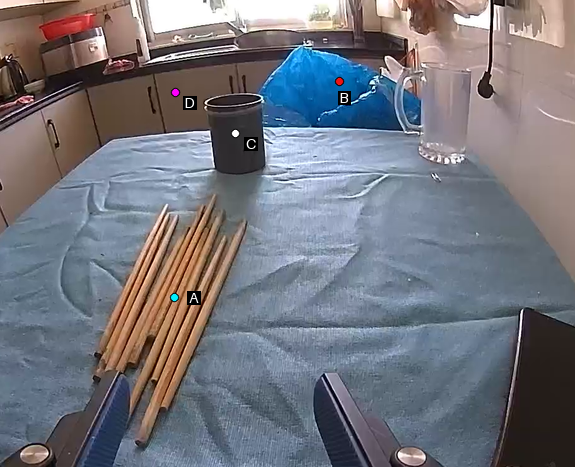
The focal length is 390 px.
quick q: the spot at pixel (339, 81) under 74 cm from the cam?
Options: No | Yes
No
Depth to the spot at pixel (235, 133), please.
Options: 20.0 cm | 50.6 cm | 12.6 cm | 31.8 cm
50.6 cm
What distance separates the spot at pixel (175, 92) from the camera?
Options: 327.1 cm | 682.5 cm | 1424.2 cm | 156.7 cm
156.7 cm
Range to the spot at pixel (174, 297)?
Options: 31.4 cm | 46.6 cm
31.4 cm
